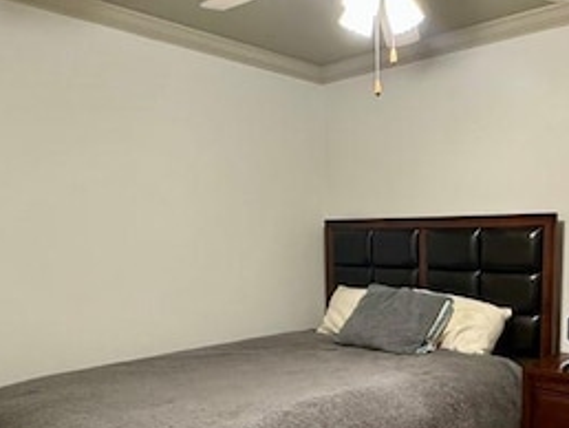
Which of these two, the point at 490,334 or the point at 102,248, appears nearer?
the point at 490,334

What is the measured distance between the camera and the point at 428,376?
6.87 feet

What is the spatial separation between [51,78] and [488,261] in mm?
2154

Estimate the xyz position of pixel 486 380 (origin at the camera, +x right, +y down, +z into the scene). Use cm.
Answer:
(82, 68, 216)

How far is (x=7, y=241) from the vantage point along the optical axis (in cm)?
278

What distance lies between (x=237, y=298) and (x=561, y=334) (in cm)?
184

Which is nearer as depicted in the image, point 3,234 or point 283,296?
point 3,234

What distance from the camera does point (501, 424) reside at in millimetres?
2087

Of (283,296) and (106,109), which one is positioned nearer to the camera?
(106,109)

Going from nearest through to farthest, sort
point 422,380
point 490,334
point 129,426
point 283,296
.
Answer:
1. point 129,426
2. point 422,380
3. point 490,334
4. point 283,296

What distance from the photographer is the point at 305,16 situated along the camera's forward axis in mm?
3072

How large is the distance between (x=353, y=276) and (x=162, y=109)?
1385mm

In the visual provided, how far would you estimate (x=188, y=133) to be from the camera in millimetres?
3358

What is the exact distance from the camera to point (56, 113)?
296cm

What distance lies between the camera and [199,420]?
1.68 metres

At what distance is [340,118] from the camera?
3.86 meters

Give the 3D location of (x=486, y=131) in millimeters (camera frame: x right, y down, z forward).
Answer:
(1077, -425, 2989)

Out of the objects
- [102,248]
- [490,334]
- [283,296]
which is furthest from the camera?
[283,296]

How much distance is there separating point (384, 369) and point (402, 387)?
25 centimetres

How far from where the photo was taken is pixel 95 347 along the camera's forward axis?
117 inches

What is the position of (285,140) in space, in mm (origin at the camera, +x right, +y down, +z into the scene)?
(60, -417, 3770)

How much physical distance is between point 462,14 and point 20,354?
255cm

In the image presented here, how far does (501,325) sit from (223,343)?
157 centimetres
